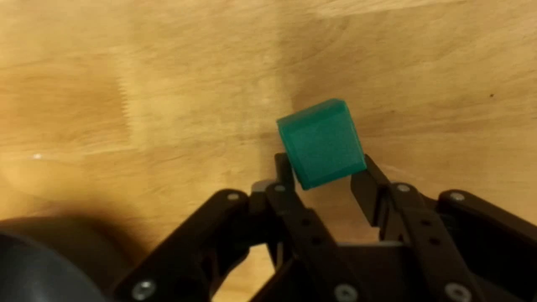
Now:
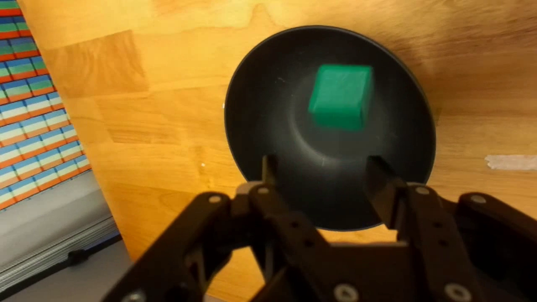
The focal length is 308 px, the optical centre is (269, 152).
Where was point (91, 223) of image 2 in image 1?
out of view
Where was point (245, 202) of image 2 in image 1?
on the gripper
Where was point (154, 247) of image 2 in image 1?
on the gripper
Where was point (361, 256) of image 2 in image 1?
on the gripper
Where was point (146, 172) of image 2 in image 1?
out of view
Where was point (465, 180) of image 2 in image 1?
out of view
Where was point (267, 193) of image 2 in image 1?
on the gripper
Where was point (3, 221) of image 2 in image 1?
out of view
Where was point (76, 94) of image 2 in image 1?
out of view
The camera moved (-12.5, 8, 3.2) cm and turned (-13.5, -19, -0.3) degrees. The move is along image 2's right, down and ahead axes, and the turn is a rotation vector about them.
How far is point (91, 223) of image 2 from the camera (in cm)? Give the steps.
Same point in image 1: out of view, so can't triangulate
Depth by eye ≈ 84.1 cm
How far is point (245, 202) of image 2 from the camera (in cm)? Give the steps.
Same point in image 1: it moves with the camera, so can't triangulate
Depth by eye ≈ 12.3 cm
